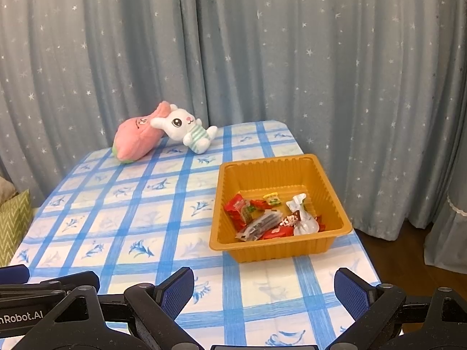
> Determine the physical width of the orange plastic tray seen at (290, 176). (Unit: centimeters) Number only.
21.3
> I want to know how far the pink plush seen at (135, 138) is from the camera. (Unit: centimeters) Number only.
73.2
